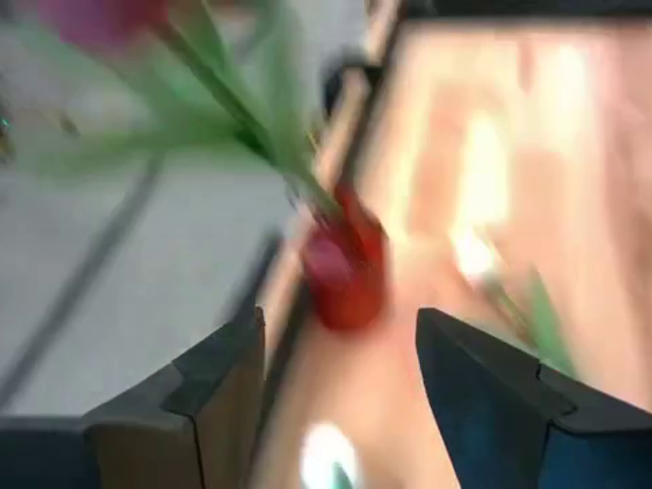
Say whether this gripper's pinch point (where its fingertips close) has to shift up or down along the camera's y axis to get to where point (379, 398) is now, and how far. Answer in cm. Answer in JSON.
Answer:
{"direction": "down", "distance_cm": 8.7}

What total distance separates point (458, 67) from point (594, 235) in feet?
0.832

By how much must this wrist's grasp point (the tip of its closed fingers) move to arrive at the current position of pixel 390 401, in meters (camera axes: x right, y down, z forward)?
(0.040, 0.088, 0.195)

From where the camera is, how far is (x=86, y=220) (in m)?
1.620

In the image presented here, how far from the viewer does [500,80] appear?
0.484 m

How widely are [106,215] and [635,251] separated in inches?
65.86

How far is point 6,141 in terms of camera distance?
201.4cm

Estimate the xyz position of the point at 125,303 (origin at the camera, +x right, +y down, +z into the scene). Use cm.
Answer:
(-64.7, 19.1, 137.7)

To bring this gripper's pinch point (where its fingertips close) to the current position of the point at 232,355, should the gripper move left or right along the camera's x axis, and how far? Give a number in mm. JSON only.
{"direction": "left", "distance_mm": 21}

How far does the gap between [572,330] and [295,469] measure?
215 millimetres

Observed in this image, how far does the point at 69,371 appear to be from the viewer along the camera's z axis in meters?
1.264

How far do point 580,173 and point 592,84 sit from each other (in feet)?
0.416

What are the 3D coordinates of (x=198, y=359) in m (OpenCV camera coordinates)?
(-0.022, 0.020, 0.074)

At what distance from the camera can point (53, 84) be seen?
7.360 feet

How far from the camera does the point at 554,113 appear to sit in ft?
1.457

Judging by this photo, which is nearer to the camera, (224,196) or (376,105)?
(376,105)

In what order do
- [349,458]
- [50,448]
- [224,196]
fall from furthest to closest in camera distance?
[224,196], [349,458], [50,448]

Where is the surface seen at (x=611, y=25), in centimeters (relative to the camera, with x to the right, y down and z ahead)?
(32.2, -24.8, 51.2)

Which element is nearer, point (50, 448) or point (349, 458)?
point (50, 448)

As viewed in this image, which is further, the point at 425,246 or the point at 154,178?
the point at 154,178

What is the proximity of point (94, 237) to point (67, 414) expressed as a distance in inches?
25.47

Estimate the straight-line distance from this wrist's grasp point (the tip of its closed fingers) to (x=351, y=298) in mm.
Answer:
183

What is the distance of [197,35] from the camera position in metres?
0.174

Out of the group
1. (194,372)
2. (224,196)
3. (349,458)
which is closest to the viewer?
(194,372)

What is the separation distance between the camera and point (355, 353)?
328 millimetres

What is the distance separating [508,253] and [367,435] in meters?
0.181

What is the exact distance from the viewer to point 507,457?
7.0cm
